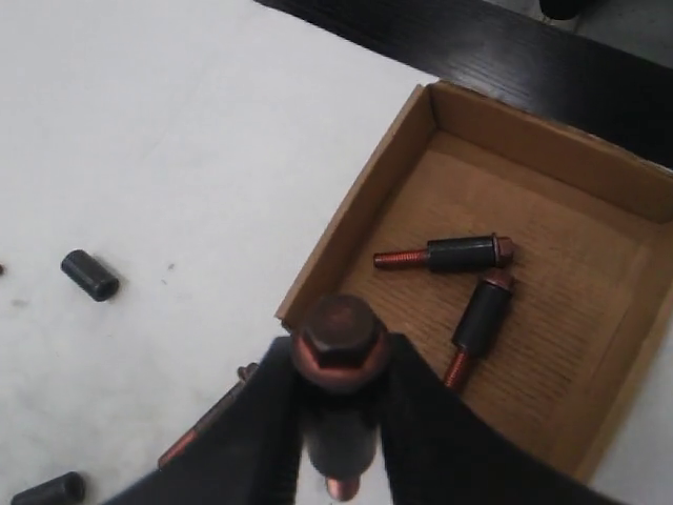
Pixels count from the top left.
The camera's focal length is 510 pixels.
depth order point (497,47) vs point (429,459) - farther - Point (497,47)
point (355,386) range from camera - 9.6 cm
point (340,354) z distance from camera - 9.4 cm
measured depth of point (66,300) - 32.9 cm
